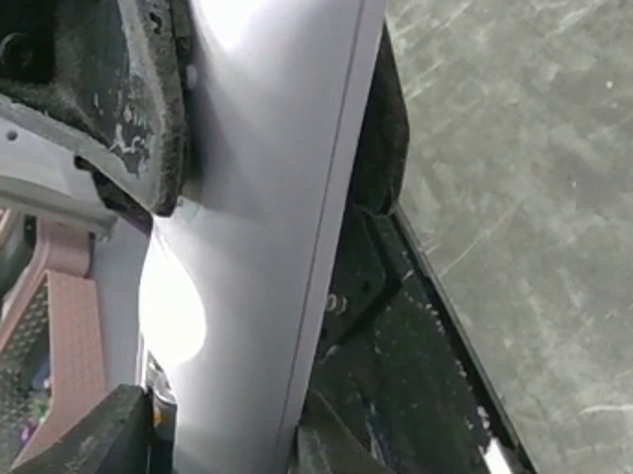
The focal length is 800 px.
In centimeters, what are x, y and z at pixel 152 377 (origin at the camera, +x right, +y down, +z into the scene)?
(-2.7, 2.3, 12.9)

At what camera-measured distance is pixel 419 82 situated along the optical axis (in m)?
0.466

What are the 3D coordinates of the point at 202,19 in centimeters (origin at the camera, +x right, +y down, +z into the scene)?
(-1.4, -2.6, 9.8)

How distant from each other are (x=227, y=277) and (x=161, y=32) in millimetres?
33

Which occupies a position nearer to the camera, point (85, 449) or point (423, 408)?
point (85, 449)

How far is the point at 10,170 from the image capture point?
0.424 m

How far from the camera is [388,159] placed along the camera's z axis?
10.7cm

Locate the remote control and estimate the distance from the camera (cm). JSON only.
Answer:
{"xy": [272, 139], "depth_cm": 9.9}

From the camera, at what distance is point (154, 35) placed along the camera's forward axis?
97mm

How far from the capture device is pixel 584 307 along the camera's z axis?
334mm

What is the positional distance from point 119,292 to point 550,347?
0.492 m

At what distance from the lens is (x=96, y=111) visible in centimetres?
11.9

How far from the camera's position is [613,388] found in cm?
31.2

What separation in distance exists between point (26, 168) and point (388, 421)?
0.232 m

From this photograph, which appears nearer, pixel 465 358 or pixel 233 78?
pixel 233 78

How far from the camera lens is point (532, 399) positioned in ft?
1.117

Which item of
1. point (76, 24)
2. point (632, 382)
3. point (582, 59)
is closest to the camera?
point (76, 24)

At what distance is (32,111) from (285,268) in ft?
0.176
